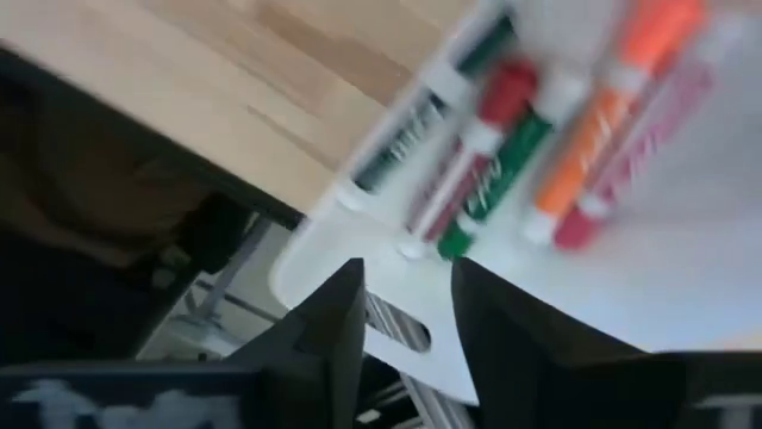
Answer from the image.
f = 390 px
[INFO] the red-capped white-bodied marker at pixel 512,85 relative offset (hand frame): right 4.7 centimeters, up 4.8 centimeters, forward 8.0 centimeters
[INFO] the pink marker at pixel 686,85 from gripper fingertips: 14.2 centimeters
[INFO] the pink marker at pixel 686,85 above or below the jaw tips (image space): above
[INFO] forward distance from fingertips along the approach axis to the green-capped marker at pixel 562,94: 7.7 centimeters
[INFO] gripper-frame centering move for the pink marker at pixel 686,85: right 11.5 centimeters, up 4.9 centimeters
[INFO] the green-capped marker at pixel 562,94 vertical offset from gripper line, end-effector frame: up 4.4 centimeters
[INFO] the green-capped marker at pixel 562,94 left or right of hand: right
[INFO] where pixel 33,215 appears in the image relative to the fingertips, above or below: above
